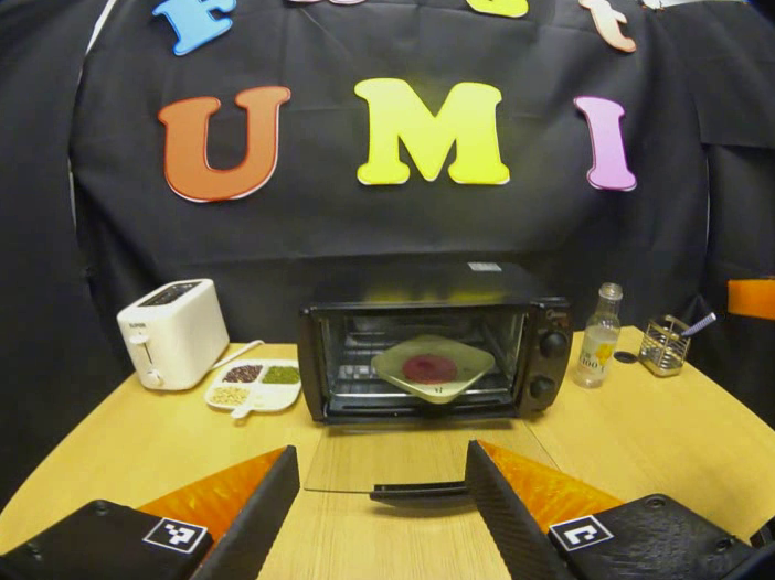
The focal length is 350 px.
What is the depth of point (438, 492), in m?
0.276
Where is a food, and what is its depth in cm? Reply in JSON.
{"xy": [430, 368], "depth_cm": 44.3}
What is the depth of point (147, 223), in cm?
61.6
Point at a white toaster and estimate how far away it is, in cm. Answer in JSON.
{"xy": [170, 321], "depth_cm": 45.3}
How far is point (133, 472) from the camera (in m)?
0.298
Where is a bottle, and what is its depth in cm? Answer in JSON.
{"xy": [602, 330], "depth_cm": 44.4}
